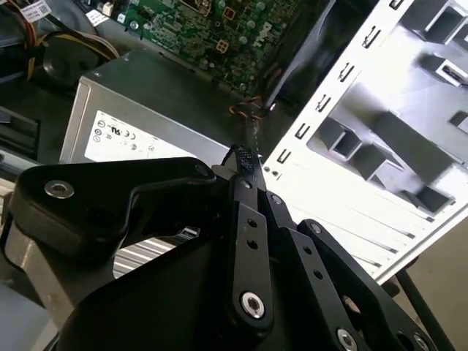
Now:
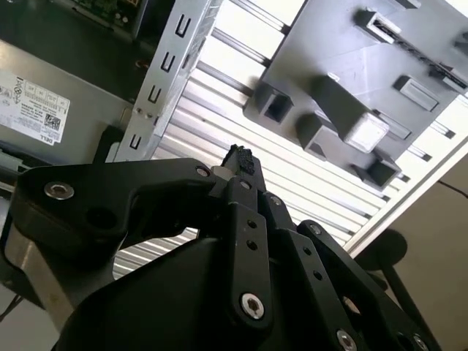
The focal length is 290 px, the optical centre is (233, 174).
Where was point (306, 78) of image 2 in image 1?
[369, 114]
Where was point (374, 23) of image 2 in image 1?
[442, 69]
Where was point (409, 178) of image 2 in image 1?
[455, 202]
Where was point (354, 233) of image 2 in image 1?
[396, 251]
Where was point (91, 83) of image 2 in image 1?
[219, 143]
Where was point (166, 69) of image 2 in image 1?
[299, 136]
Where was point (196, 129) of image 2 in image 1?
hidden
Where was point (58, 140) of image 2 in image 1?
hidden
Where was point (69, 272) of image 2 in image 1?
on the gripper
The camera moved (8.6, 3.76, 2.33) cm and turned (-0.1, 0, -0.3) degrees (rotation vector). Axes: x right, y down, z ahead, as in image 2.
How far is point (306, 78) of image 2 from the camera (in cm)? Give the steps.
In image 1: (369, 114)
Lens distortion: small
Without the rotation = (369, 114) rotated by (0.1, 0, 0.3) degrees = (369, 114)
Parallax in x = 369 − 306 = 63 px
Pixels from centre = 369 − 233 = 136 px
Depth = (focal length × move right − pixels from centre × move ahead) / parallax = (290 × 8.6 − 136 × 2.33) / 63 = (2494 − 316.88) / 63 = 2177.12 / 63 = 34.6 cm
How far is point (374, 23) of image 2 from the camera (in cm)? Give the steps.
In image 1: (442, 69)
Lens distortion: small
Without the rotation = (442, 69) rotated by (0.1, 0, 0.3) degrees = (443, 70)
Parallax in x = 443 − 374 = 69 px
Pixels from centre = 443 − 233 = 210 px
Depth = (focal length × move right − pixels from centre × move ahead) / parallax = (290 × 8.6 − 210 × 2.33) / 69 = (2494 − 489.3) / 69 = 2004.7 / 69 = 29.1 cm
